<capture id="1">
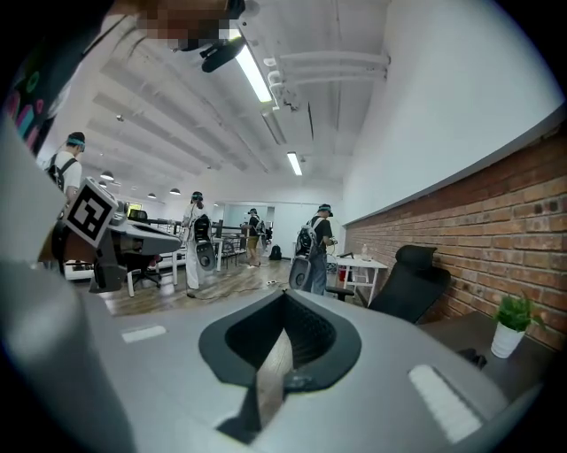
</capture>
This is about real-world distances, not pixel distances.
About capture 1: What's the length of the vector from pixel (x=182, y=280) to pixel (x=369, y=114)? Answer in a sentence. A straight line from pixel (x=182, y=280) to pixel (x=369, y=114) would be 3.95 metres long.
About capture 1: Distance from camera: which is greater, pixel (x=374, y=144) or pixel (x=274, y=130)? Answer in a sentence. Measured from the camera, the farther of pixel (x=374, y=144) and pixel (x=274, y=130) is pixel (x=274, y=130).
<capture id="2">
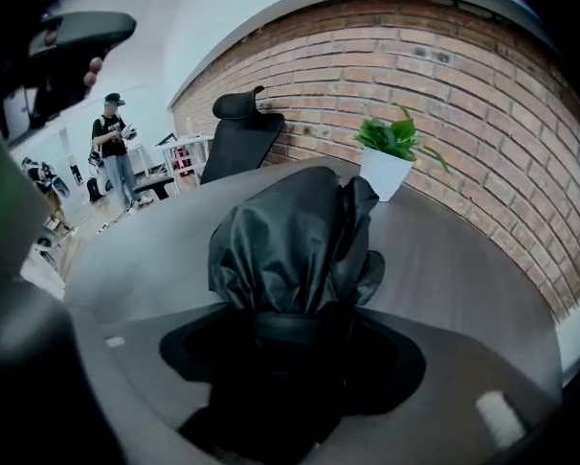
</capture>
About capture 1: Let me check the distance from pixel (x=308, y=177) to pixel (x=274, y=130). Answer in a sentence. Going straight from pixel (x=308, y=177) to pixel (x=274, y=130) covers 2.41 metres.
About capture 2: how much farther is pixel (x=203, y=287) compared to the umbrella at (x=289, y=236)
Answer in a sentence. Behind the umbrella at (x=289, y=236), at a greater camera distance, sits pixel (x=203, y=287), by 0.04 metres.
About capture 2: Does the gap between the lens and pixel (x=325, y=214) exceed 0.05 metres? Yes.
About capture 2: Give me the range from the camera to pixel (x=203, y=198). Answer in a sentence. Along the camera's viewing axis, pixel (x=203, y=198) is 0.24 metres out.
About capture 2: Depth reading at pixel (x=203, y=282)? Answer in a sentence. The photo places pixel (x=203, y=282) at a depth of 0.12 metres.
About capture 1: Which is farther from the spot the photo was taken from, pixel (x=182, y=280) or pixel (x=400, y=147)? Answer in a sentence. Of pixel (x=182, y=280) and pixel (x=400, y=147), the one with the larger depth is pixel (x=182, y=280).
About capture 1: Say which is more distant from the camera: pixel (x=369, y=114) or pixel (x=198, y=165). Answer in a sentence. Of pixel (x=369, y=114) and pixel (x=198, y=165), the one farther from the camera is pixel (x=198, y=165).
